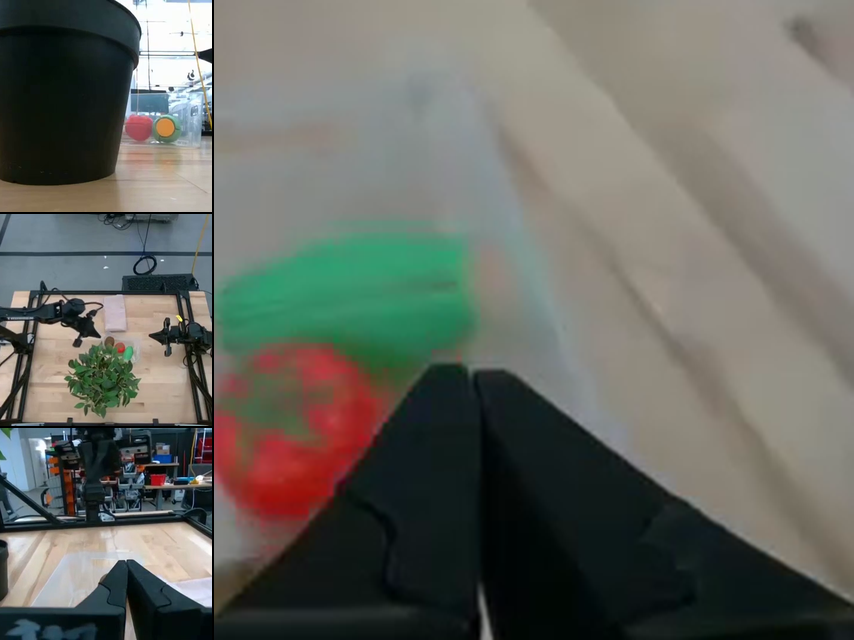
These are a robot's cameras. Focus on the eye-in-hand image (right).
Compare the depth of the surface at <347, 442> and the surface at <806, 316>. Which is farther? Answer: surface at <806, 316>
Could you tell me how far apart the surface at <332, 375> and the surface at <227, 185> really are, in centimeters? Number only. Answer: 13.3
Please report the distance between the lens and the surface at <242, 295>. Give it in centimeters. Number only. Answer: 31.0
Tell me the distance from the viewpoint to the surface at <390, 439>. Give it in centimeters. Number only. Answer: 8.7
From the camera's point of view, how much farther is the surface at <227, 185> than the surface at <460, 283>, in centimeters? Number only. Answer: 7.2
